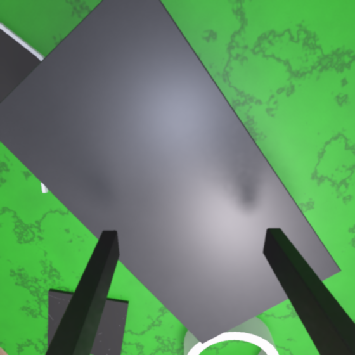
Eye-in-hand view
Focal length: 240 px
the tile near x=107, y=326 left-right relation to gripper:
left
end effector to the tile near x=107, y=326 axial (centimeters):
8
